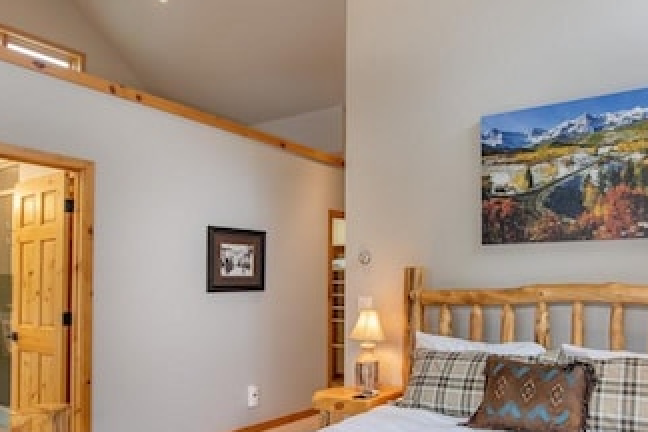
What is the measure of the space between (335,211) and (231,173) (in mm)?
1317

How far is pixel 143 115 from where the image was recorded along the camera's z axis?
4215 millimetres

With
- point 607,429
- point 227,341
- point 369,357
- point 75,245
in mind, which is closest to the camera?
point 607,429

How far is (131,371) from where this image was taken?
3916mm

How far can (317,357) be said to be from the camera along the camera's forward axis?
17.3 ft

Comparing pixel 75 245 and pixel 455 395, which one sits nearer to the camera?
pixel 455 395

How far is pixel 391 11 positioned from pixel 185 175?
1.92 metres

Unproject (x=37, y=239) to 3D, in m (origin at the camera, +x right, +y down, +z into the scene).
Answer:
(-1.96, 0.20, 4.18)

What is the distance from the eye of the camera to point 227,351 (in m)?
4.51

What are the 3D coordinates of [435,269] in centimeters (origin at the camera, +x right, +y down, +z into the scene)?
(69, 33, 321)

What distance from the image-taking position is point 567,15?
9.54 feet

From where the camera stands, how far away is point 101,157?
3.96 m

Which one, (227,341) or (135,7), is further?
(135,7)

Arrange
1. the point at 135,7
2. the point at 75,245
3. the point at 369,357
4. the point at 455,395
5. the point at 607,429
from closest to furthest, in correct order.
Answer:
the point at 607,429 < the point at 455,395 < the point at 369,357 < the point at 75,245 < the point at 135,7

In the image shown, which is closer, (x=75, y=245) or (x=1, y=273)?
(x=75, y=245)

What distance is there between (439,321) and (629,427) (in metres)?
1.32

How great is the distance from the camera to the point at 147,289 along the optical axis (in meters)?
4.07

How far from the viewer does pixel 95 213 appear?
12.8 ft

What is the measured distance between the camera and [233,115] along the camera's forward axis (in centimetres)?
635

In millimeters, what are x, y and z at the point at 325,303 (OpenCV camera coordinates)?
(44, 894, 5431)

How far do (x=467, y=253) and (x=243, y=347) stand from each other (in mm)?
2335

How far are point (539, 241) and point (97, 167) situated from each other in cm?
289

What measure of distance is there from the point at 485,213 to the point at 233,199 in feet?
7.62
